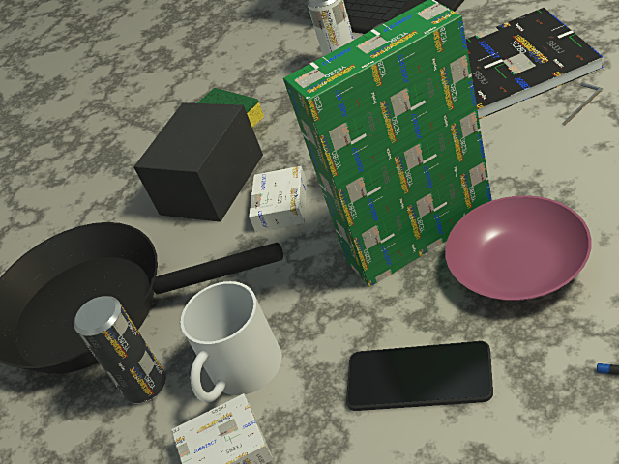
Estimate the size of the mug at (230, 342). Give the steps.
Physical span ~ 12.2 cm
Edge pixels: (218, 284), (241, 393)
Apparent span = sqrt((241 - 218)**2 + (393 - 284)**2) = 111 px
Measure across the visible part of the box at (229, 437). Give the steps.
Physical span ~ 8.6 cm
Edge pixels: (180, 459), (258, 426)
Apparent span = sqrt((258 - 180)**2 + (459 - 426)**2) = 85 px
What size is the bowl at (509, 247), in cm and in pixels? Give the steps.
Physical span ~ 15.5 cm
Edge pixels: (446, 247), (590, 247)
Apparent span = 590 - 446 = 144 px
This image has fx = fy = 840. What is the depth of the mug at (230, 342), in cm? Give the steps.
Distance = focal length * physical span / apparent span = 840 * 12.2 / 111 = 92.3 cm
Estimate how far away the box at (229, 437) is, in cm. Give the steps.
Distance = focal length * physical span / apparent span = 840 * 8.6 / 85 = 85.0 cm
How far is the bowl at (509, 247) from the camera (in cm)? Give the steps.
Distance = focal length * physical span / apparent span = 840 * 15.5 / 144 = 90.4 cm
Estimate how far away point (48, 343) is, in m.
1.05
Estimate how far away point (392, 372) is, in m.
0.88
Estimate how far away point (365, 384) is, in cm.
87.5
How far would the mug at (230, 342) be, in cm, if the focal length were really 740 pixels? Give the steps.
Distance = focal length * physical span / apparent span = 740 * 12.2 / 111 = 81.3 cm
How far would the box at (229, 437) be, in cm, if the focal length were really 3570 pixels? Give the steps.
Distance = focal length * physical span / apparent span = 3570 * 8.6 / 85 = 361.2 cm
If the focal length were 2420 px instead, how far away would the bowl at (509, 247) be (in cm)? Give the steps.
Distance = focal length * physical span / apparent span = 2420 * 15.5 / 144 = 260.5 cm
